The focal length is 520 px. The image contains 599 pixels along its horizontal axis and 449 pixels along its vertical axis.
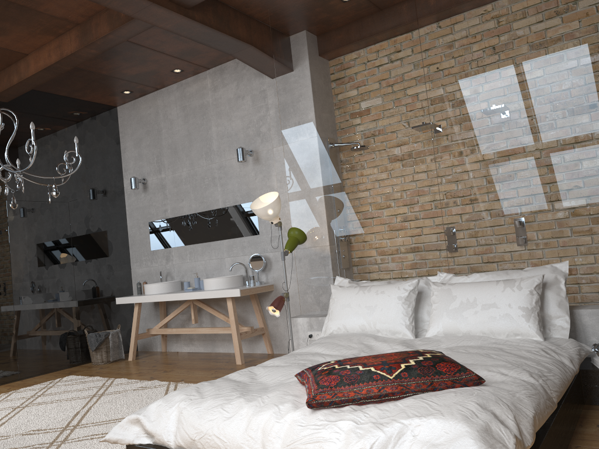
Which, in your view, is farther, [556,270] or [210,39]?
[210,39]

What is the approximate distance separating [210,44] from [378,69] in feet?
5.34

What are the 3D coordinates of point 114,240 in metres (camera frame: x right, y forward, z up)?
(-2.46, 6.90, -0.21)

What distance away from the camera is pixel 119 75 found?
6101mm

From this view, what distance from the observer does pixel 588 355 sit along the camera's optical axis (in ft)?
9.82

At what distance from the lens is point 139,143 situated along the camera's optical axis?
6.94 metres

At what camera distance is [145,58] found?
5.68 m

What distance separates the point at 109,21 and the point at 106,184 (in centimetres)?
282

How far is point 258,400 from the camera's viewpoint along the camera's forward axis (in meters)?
2.28

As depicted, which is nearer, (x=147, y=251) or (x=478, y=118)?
(x=478, y=118)

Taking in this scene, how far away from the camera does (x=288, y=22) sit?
15.6 ft

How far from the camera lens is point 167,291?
612cm

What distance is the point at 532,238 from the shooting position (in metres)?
3.60

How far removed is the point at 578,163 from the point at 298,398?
8.17 feet

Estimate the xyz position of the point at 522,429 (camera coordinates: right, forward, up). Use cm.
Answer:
(80, 187, -74)

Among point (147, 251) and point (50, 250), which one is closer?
point (50, 250)

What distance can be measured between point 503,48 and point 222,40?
2.44 metres

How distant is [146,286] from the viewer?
616 cm

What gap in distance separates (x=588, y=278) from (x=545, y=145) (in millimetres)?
934

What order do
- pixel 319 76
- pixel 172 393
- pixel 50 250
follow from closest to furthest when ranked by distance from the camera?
pixel 172 393
pixel 319 76
pixel 50 250

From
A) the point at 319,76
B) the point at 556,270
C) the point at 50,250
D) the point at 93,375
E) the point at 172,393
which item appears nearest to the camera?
the point at 172,393

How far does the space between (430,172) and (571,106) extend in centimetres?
105

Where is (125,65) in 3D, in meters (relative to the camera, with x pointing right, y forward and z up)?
(-1.96, 5.83, 1.79)
